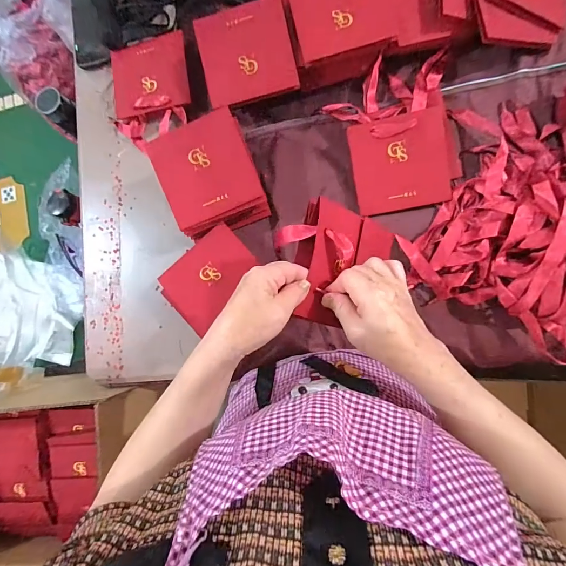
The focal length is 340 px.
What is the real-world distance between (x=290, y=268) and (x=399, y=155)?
0.310m

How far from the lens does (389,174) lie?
0.529m

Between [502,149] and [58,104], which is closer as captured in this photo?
[502,149]

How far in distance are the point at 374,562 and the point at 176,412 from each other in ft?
0.677

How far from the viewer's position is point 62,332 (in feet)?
2.908

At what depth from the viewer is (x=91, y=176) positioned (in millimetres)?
621

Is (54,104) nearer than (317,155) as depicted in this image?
No

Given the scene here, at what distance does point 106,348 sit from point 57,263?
0.393m

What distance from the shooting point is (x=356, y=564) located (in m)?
0.182

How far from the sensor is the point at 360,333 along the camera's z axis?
0.326 metres

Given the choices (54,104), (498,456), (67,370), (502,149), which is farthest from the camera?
(67,370)

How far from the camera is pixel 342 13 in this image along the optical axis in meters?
0.503

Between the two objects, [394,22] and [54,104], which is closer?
[394,22]

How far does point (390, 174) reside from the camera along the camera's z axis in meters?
0.529

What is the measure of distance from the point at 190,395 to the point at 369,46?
0.548 meters

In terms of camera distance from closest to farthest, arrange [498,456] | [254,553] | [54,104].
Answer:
1. [254,553]
2. [498,456]
3. [54,104]

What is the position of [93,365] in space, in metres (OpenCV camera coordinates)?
(-0.340, 0.148, 0.606)

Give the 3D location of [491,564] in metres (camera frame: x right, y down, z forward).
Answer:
(0.112, 0.151, 0.181)

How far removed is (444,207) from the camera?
528 millimetres

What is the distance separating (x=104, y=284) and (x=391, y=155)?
535 mm

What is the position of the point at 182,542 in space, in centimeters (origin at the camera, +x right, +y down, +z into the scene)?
(-6.0, 15.4, 20.0)

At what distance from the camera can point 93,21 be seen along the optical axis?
0.636 m

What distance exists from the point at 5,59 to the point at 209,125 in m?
0.652
